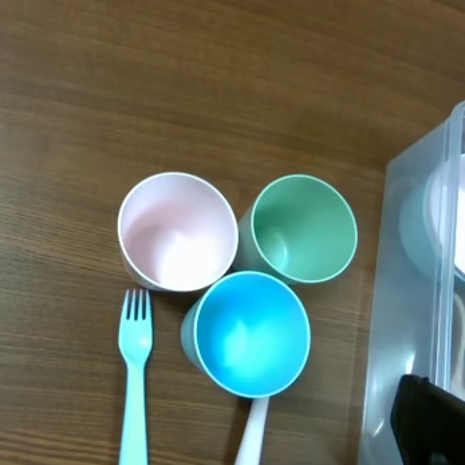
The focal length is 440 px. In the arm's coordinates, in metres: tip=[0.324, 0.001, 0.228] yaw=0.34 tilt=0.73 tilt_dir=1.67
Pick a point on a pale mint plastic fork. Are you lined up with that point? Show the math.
Pale mint plastic fork: at (137, 316)
Where the gripper would land if it went straight down: (116, 365)
Gap right in the picture ≈ 0.014 m
Gap up in the picture ≈ 0.035 m
Picture right, in the arm's axes = (cos(yaw), sin(yaw)) = (cos(0.34), sin(0.34)) = (0.943, 0.333)
Picture up, in the arm's axes = (-sin(yaw), cos(yaw)) = (-0.333, 0.943)
Move = gap right × picture right + gap up × picture up = 0.014 × (0.943, 0.333) + 0.035 × (-0.333, 0.943) = (0.002, 0.038) m
New position = tip + move = (0.324, 0.001) + (0.002, 0.038) = (0.326, 0.039) m
Length of the move = √(0.002² + 0.038²) = 0.038 m
Lined up (within 0.02 m)? 0.038 ≥ 0.02, so no
